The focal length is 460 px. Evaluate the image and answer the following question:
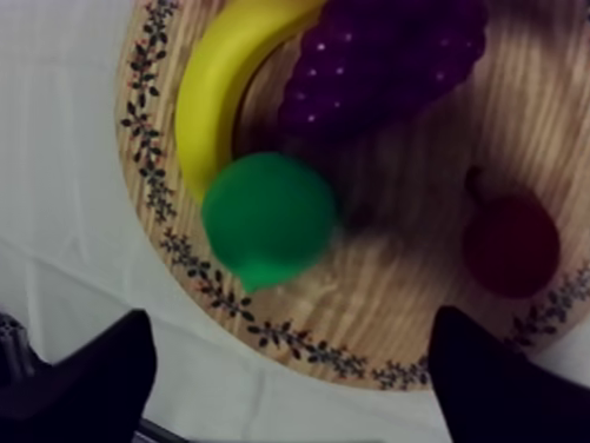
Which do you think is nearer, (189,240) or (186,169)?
(186,169)

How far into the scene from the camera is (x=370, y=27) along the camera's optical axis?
17.3 cm

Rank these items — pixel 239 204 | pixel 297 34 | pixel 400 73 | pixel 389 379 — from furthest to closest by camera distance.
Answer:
1. pixel 389 379
2. pixel 297 34
3. pixel 239 204
4. pixel 400 73

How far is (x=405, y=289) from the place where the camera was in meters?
0.250

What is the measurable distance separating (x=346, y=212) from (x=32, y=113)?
260 millimetres

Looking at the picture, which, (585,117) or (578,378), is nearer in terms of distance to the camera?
(585,117)

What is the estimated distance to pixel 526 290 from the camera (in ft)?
0.631

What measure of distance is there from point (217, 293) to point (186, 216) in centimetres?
5.3

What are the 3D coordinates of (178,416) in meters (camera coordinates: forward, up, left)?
(0.354, -0.165, 0.100)

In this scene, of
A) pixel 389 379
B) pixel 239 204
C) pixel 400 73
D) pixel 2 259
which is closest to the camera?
pixel 400 73

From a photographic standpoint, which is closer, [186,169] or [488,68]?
[488,68]

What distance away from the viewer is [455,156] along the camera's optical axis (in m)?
0.221

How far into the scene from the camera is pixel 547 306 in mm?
217

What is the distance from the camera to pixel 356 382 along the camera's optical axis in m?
0.272

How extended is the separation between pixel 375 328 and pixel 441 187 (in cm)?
9.1

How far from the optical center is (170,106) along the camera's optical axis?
0.260 m

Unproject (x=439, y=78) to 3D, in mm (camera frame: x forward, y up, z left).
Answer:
(172, 58, -58)

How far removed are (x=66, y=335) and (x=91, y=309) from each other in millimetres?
59

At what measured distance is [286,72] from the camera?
0.239 m

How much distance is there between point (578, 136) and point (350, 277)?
147 mm

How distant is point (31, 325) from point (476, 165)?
1.381 ft

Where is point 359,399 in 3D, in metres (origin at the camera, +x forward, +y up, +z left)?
(0.287, -0.119, -0.043)

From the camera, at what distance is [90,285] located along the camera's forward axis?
34.3 cm
